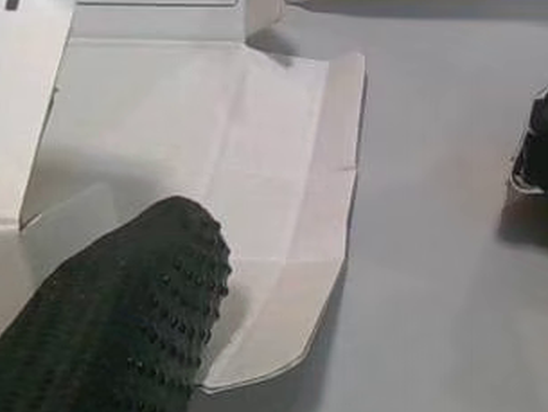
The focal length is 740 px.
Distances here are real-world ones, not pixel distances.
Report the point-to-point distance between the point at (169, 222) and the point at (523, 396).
~6.4 centimeters
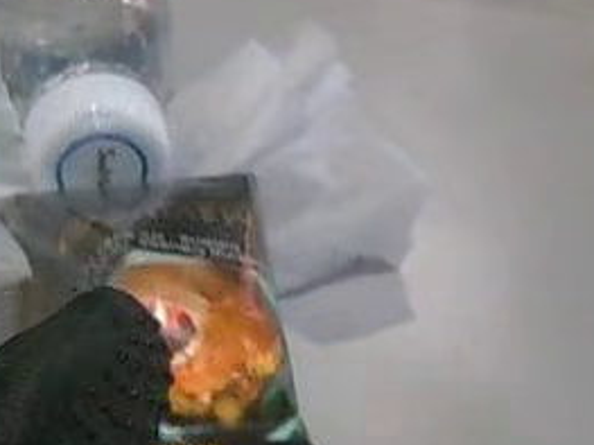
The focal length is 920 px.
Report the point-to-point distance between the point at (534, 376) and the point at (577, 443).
~1.8 centimeters
